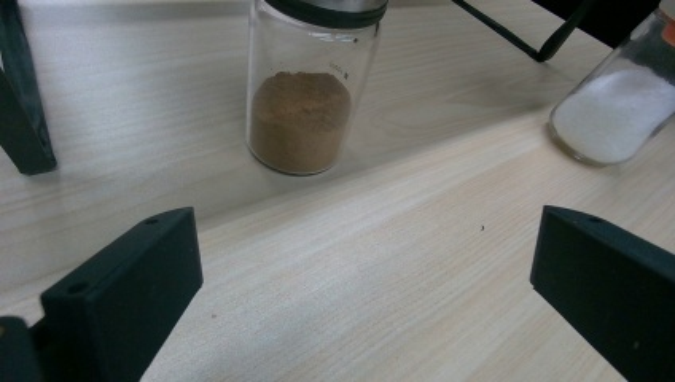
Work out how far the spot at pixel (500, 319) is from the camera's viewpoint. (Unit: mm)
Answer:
about 175 mm
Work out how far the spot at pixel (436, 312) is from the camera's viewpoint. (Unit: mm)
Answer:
about 169 mm
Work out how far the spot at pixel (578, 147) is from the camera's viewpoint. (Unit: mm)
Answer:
about 273 mm
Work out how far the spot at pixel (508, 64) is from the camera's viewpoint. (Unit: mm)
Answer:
about 381 mm
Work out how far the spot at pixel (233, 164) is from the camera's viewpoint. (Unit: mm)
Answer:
about 202 mm
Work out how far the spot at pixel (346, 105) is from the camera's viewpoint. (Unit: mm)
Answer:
about 178 mm
